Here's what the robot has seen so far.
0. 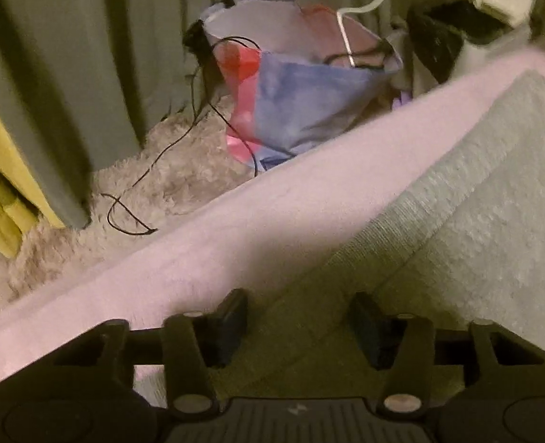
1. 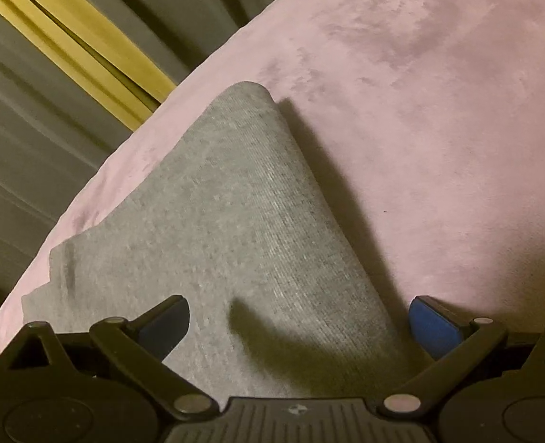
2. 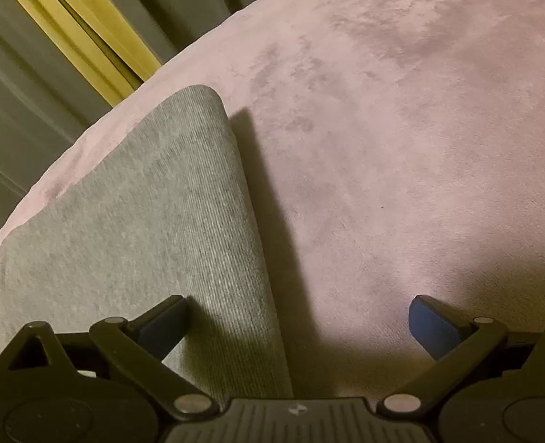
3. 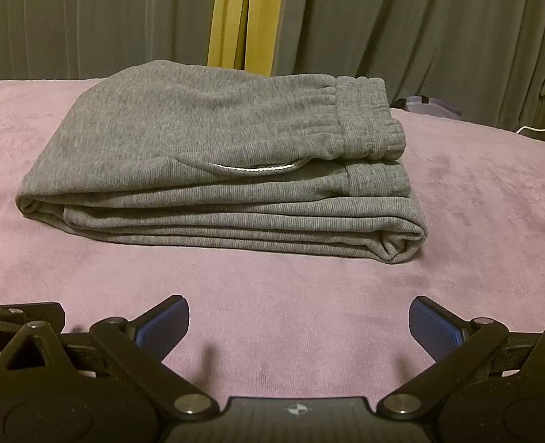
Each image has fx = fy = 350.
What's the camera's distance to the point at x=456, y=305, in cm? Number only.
22.4
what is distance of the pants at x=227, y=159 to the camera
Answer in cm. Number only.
22.3
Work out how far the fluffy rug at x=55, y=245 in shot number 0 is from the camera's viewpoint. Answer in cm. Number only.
77.6
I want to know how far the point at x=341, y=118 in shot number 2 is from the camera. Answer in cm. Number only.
21.9
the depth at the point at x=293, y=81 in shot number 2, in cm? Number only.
26.3
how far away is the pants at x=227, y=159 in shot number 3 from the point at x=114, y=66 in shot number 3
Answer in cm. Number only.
126.4
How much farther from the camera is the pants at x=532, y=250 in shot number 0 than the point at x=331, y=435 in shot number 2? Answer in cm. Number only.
9.0
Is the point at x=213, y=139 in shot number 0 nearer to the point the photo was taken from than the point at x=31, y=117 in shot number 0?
No.
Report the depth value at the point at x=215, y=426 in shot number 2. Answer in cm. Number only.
5.2
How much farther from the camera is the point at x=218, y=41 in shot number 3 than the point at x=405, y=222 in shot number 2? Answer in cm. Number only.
96.7
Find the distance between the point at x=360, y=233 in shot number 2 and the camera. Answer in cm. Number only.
17.5
